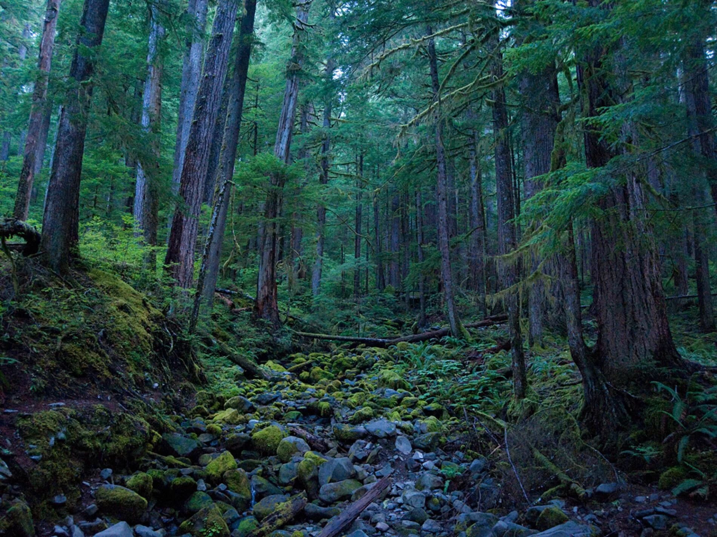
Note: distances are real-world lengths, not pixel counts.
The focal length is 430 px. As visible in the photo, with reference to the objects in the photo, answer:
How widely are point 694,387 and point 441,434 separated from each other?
131 inches

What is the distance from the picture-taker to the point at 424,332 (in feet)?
46.6

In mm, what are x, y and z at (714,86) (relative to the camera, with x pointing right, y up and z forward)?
(10326, 5292, 12398)

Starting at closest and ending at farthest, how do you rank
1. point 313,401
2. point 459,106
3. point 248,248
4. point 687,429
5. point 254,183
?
point 687,429, point 313,401, point 459,106, point 254,183, point 248,248

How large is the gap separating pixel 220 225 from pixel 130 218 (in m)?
3.11

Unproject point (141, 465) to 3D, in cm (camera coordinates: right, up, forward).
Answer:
(-216, -197, 427)

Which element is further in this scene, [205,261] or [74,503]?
[205,261]

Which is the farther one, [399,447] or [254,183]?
[254,183]

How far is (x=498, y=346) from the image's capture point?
32.6ft

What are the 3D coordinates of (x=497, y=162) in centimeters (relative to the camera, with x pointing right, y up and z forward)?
(234, 178, 720)

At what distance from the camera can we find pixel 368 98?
15.3 meters

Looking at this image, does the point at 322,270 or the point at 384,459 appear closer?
the point at 384,459

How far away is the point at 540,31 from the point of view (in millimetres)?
6523

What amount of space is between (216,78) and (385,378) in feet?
24.6

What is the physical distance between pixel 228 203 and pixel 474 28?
749cm

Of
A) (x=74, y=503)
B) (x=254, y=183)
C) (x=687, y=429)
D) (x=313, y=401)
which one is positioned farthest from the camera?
(x=254, y=183)

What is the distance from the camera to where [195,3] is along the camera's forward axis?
12.5m

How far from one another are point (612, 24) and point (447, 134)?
30.1 feet

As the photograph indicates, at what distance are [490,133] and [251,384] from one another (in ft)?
25.3

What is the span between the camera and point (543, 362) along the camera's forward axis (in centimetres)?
770

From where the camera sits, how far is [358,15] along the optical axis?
9266 millimetres

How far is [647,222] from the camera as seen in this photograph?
4941 mm

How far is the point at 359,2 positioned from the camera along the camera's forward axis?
29.7 ft
